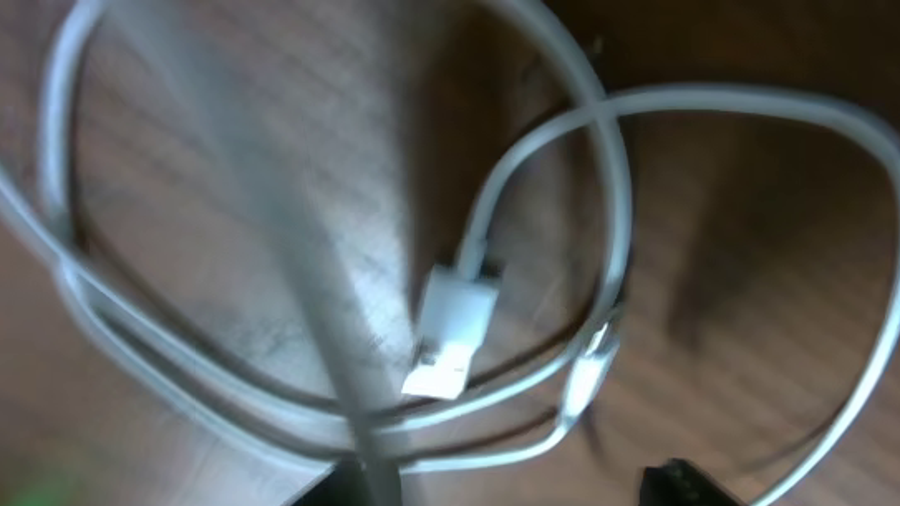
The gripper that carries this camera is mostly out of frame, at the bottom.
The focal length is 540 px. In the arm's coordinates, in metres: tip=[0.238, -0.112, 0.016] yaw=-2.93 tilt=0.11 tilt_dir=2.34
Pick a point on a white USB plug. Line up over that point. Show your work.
White USB plug: pixel (456, 307)
Where the gripper would land: (506, 386)
Offset right in the picture ≈ -0.010 m
Offset up in the picture ≈ 0.021 m
Picture right, in the arm's axes = (cos(yaw), sin(yaw)) = (cos(-2.93), sin(-2.93)) = (-0.978, -0.210)
Picture up, in the arm's axes = (-sin(yaw), cos(yaw)) = (0.210, -0.978)
Move = offset right × picture right + offset up × picture up = -0.010 × (-0.978, -0.210) + 0.021 × (0.210, -0.978) = (0.014, -0.018) m
New position = tip + move = (0.238, -0.112) + (0.014, -0.018) = (0.252, -0.130) m
Length of the move = √(0.014² + (-0.018)²) = 0.023 m
Lined up already (within 0.02 m)? 0.023 ≥ 0.02, so no
